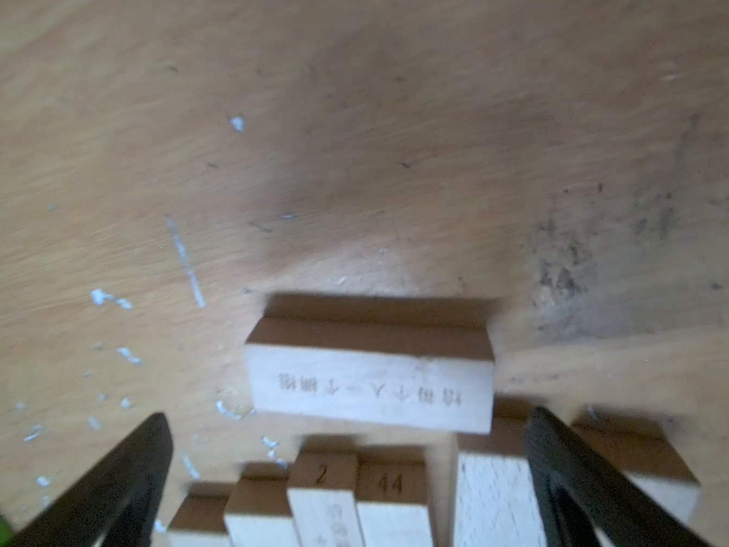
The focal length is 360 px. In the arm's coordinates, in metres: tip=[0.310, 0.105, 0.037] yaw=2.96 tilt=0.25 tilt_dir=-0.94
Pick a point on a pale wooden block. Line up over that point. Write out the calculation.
Pale wooden block: pixel (350, 371)
Spot straight below the gripper: (347, 390)
Offset right in the image ≈ 0.001 m
Offset up in the image ≈ 0.006 m
Image right, in the arm's axes = (cos(yaw), sin(yaw)) = (cos(2.96), sin(2.96)) = (-0.984, 0.181)
Image up, in the arm's axes = (-sin(yaw), cos(yaw)) = (-0.181, -0.984)
Move = offset right × image right + offset up × image up = 0.001 × (-0.984, 0.181) + 0.006 × (-0.181, -0.984) = (-0.002, -0.006) m
Target = tip + move = (0.310, 0.105) + (-0.002, -0.006) = (0.308, 0.099) m
Length of the move = √((-0.002)² + (-0.006)²) = 0.006 m
Lined up already (within 0.02 m)? 0.006 < 0.02, so yes
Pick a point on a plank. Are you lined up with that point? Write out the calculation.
Plank: pixel (394, 486)
Spot straight below the gripper: (347, 390)
Offset right in the image ≈ 0.015 m
Offset up in the image ≈ -0.040 m
Image right, in the arm's axes = (cos(yaw), sin(yaw)) = (cos(2.96), sin(2.96)) = (-0.984, 0.181)
Image up, in the arm's axes = (-sin(yaw), cos(yaw)) = (-0.181, -0.984)
Move = offset right × image right + offset up × image up = 0.015 × (-0.984, 0.181) + (-0.040) × (-0.181, -0.984) = (-0.008, 0.042) m
Target = tip + move = (0.310, 0.105) + (-0.008, 0.042) = (0.302, 0.147) m
Length of the move = √((-0.008)² + 0.042²) = 0.043 m
Lined up (within 0.02 m)? 0.043 ≥ 0.02, so no
